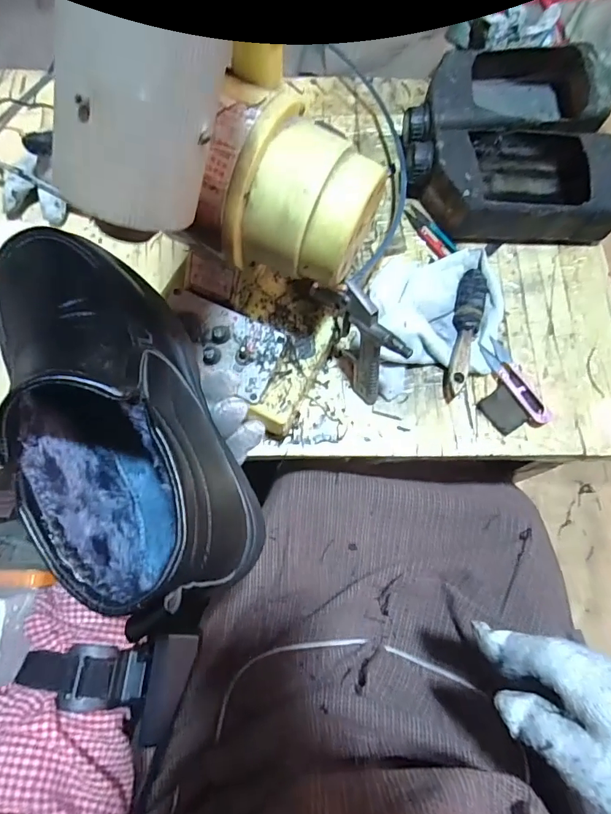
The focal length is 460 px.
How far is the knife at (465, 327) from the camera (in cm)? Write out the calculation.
Edge pixels: (476, 267), (452, 400)
Real size across the view: about 14.2 cm
Size in the image = sqrt((476 - 452)^2 + (400 - 267)^2) = 135 px
Distance from the camera = focal length * real size / size in the image = 460 * 14.2 / 135 = 48.4 cm
